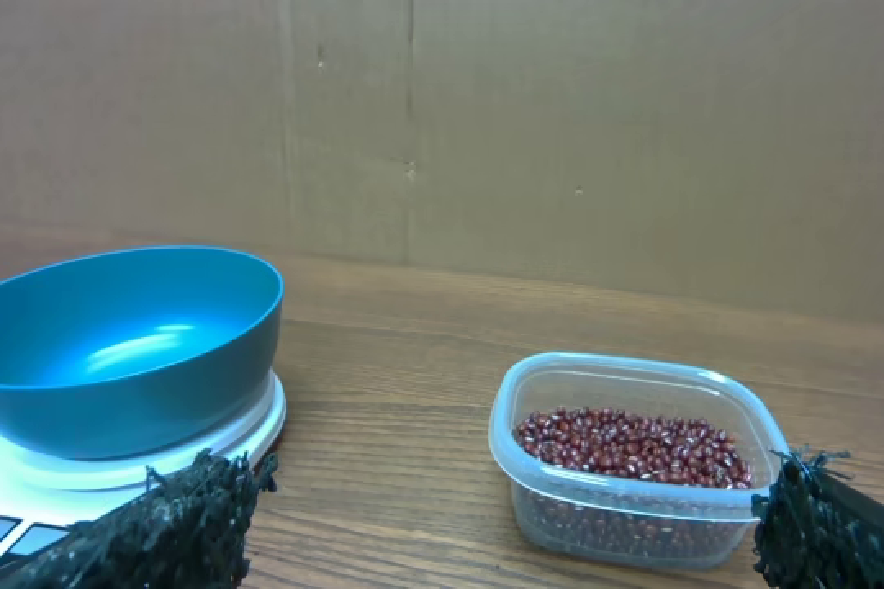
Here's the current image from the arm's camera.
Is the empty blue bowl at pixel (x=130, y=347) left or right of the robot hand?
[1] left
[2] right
1
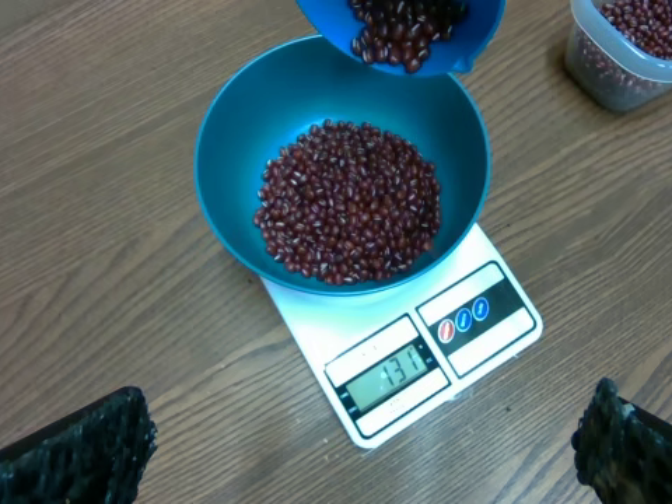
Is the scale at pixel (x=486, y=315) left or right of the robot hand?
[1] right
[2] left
1
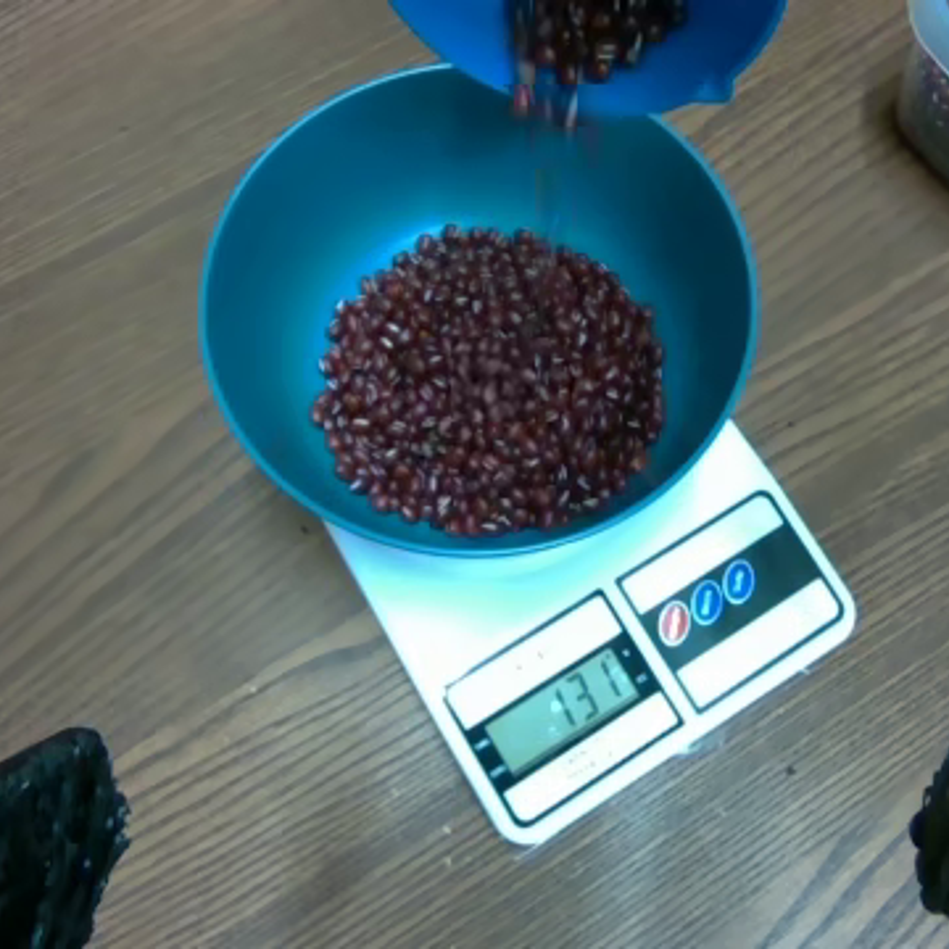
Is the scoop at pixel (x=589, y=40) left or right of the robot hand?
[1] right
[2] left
1
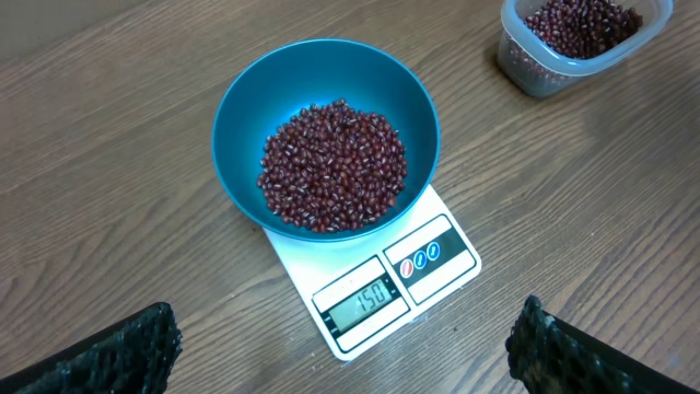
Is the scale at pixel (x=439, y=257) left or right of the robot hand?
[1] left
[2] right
2
